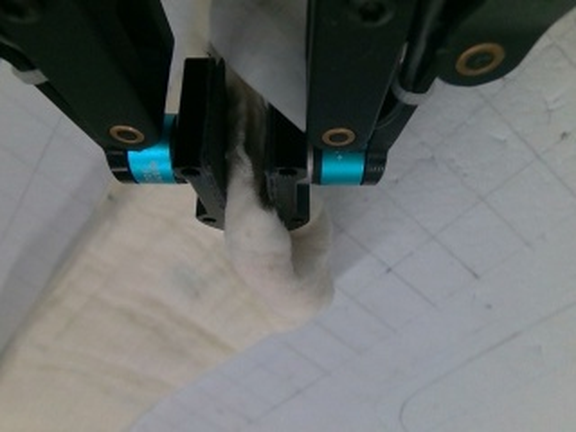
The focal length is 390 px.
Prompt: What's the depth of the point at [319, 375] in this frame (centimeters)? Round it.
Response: Approx. 17 centimeters.

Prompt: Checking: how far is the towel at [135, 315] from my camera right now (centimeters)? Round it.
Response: Approx. 15 centimeters.

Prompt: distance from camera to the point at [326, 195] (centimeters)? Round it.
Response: Approx. 12 centimeters.

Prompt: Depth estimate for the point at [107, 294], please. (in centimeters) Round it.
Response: Approx. 14 centimeters.

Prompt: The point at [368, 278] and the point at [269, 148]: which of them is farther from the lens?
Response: The point at [368, 278].

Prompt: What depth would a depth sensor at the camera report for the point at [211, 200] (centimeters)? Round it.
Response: Approx. 9 centimeters.

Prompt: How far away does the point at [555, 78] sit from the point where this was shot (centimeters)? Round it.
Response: Approx. 10 centimeters.

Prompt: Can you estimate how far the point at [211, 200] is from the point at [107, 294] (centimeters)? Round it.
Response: Approx. 7 centimeters.

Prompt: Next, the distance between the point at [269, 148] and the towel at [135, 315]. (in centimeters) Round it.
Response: Approx. 10 centimeters.

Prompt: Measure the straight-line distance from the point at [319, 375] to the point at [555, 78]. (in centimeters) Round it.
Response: Approx. 14 centimeters.

